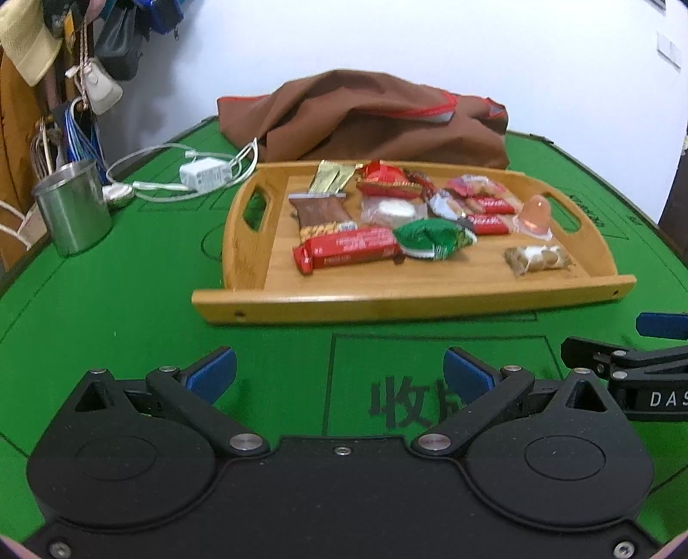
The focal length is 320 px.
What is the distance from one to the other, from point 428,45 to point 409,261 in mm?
727

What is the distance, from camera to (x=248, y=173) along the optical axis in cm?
40.4

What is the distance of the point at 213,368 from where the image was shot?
0.115m

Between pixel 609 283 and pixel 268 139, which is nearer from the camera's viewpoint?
pixel 609 283

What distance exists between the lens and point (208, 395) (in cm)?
10.9

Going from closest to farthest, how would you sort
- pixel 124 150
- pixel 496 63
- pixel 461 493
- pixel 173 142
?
1. pixel 461 493
2. pixel 173 142
3. pixel 496 63
4. pixel 124 150

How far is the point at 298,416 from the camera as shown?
0.159 metres

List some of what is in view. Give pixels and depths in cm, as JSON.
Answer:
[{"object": "long red bar", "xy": [346, 249], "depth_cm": 23.8}, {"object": "green crinkly packet", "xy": [432, 239], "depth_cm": 24.2}, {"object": "green felt table", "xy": [128, 301], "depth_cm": 22.4}, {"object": "brown cloth bag", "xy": [365, 116], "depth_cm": 37.2}, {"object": "shiny steel cup", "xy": [73, 206], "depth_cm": 25.3}, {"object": "pink jelly cup", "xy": [535, 215], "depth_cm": 28.9}]

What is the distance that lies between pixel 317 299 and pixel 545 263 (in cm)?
19.7

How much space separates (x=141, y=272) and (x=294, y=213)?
6.30 inches

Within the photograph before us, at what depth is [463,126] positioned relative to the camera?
380mm

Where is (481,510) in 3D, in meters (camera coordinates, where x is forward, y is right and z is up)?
(0.039, 0.023, -0.040)

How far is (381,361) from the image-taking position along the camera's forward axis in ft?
0.622

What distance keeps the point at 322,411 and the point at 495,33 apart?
36.97 inches

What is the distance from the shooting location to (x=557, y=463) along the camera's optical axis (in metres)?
0.044

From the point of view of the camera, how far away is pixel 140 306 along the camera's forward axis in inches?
8.63

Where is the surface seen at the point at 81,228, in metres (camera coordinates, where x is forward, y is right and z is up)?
(0.270, -0.292, 0.048)

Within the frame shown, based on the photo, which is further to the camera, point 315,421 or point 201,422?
point 315,421
